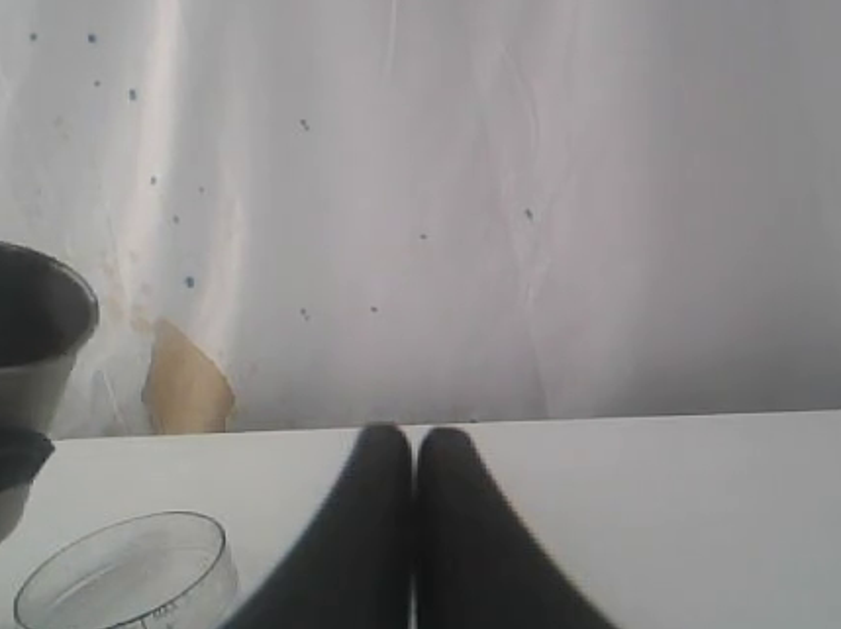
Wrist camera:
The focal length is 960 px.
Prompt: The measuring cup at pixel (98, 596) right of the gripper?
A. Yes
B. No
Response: B

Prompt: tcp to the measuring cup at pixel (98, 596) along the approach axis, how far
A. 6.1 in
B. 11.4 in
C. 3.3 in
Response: B

